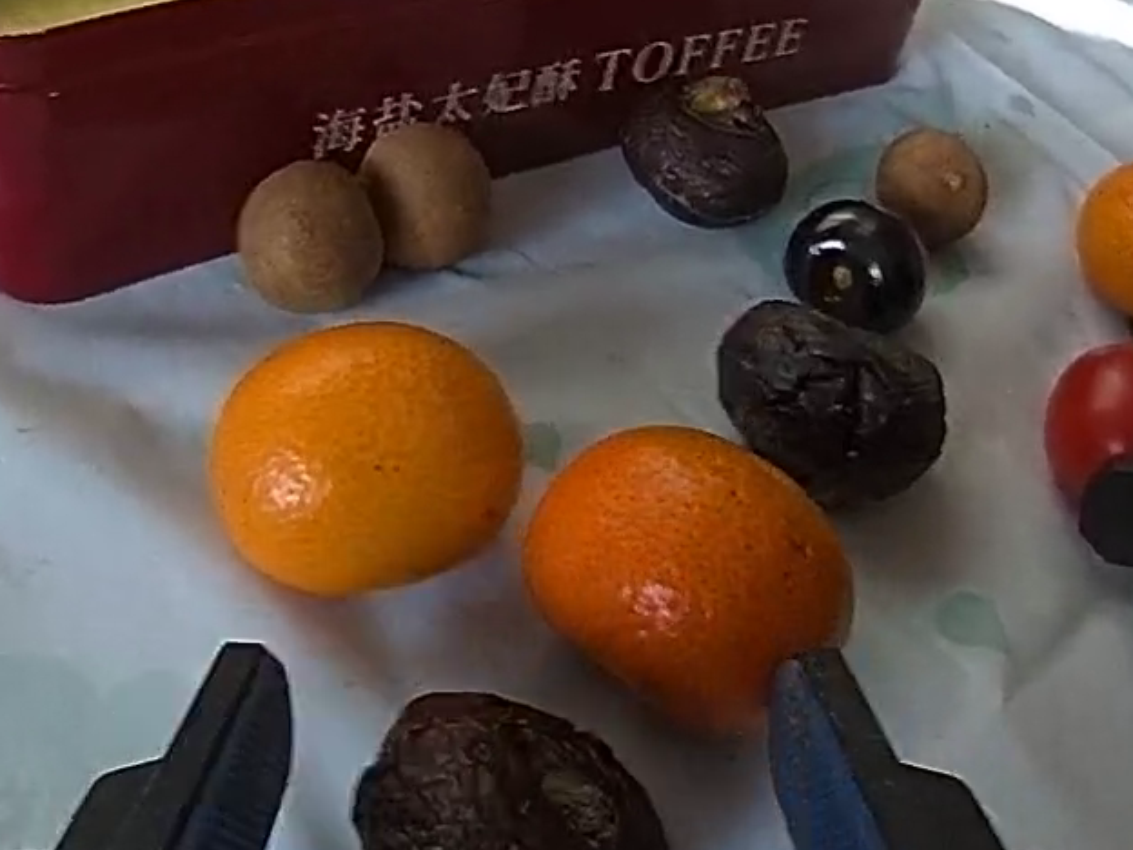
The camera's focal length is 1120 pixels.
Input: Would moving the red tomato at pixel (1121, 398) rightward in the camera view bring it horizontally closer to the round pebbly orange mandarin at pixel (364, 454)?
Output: no
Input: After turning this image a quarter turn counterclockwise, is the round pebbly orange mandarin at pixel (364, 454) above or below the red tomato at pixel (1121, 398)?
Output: below
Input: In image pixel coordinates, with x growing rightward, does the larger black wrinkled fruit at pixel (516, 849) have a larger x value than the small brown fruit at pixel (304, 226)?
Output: yes
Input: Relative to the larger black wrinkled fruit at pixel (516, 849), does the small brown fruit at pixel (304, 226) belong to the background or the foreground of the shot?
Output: the background
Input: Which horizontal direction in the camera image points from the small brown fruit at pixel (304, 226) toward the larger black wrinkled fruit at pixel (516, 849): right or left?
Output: right
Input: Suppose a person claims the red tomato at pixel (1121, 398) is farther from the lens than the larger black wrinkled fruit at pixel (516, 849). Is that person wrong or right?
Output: right
